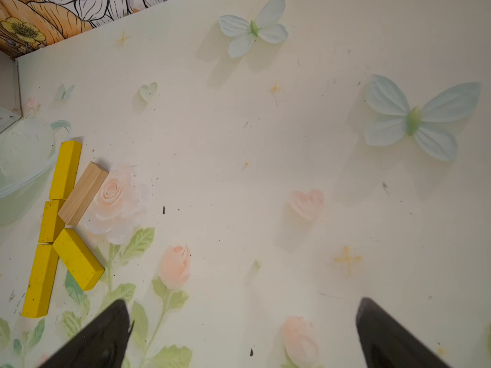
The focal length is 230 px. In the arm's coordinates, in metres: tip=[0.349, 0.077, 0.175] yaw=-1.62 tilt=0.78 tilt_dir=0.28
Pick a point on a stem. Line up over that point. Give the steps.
Stem: pixel (165, 298)
Where the gripper would land: (291, 268)
Gap right in the image ≈ -0.152 m
Gap up in the image ≈ -0.038 m
Image right, in the arm's axes = (cos(yaw), sin(yaw)) = (cos(-1.62), sin(-1.62)) = (-0.049, -0.999)
Image up, in the arm's axes = (-sin(yaw), cos(yaw)) = (0.999, -0.049)
Move = gap right × image right + gap up × image up = -0.152 × (-0.049, -0.999) + (-0.038) × (0.999, -0.049) = (-0.031, 0.154) m
Goal = tip + move = (0.349, 0.077) + (-0.031, 0.154) = (0.318, 0.231) m
Length of the move = √((-0.031)² + 0.154²) = 0.157 m
Already lined up (within 0.02 m)? 0.157 ≥ 0.02, so no
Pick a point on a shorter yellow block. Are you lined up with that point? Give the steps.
Shorter yellow block: pixel (80, 261)
Where the gripper would land: (291, 268)
Gap right in the image ≈ -0.283 m
Gap up in the image ≈ 0.001 m
Image right, in the arm's axes = (cos(yaw), sin(yaw)) = (cos(-1.62), sin(-1.62)) = (-0.049, -0.999)
Image up, in the arm's axes = (-sin(yaw), cos(yaw)) = (0.999, -0.049)
Move = gap right × image right + gap up × image up = -0.283 × (-0.049, -0.999) + 0.001 × (0.999, -0.049) = (0.015, 0.283) m
Goal = tip + move = (0.349, 0.077) + (0.015, 0.283) = (0.364, 0.360) m
Length of the move = √(0.015² + 0.283²) = 0.283 m
Lined up (within 0.02 m)? 0.283 ≥ 0.02, so no
